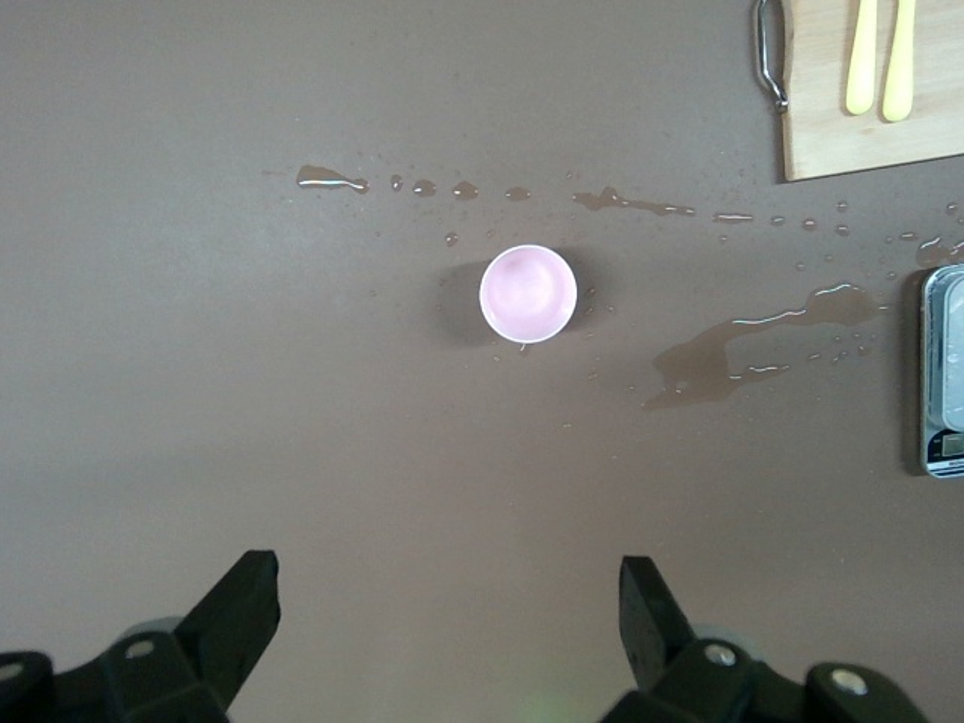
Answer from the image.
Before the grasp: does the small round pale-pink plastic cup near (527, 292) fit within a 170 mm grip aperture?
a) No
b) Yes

b)

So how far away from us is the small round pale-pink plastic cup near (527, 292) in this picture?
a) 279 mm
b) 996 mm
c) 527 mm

c)

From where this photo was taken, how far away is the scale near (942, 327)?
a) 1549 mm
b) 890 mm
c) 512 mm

c)

